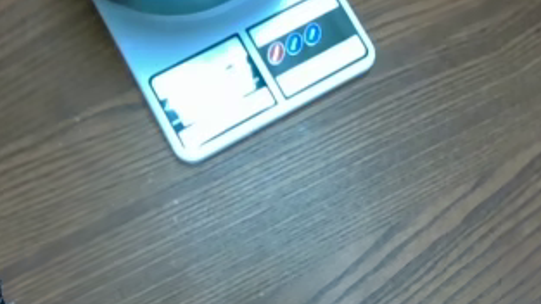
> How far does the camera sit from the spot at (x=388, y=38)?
15.7 inches.
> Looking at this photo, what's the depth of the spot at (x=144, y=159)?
14.7 inches.
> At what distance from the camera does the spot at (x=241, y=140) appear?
14.9 inches.
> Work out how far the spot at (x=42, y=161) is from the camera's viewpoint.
14.7 inches.
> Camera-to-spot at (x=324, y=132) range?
15.0 inches.
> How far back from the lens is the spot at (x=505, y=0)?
16.1 inches.
